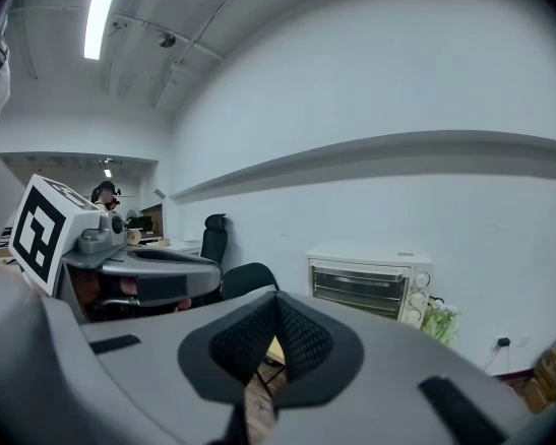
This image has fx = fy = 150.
From where the picture was taken, the spot at pixel (271, 183) is about 115 cm away.
The range from the camera to the spot at pixel (164, 188) is 239 cm.
Of the spot at pixel (206, 212) and the spot at pixel (365, 271), the one with the larger depth is the spot at pixel (206, 212).
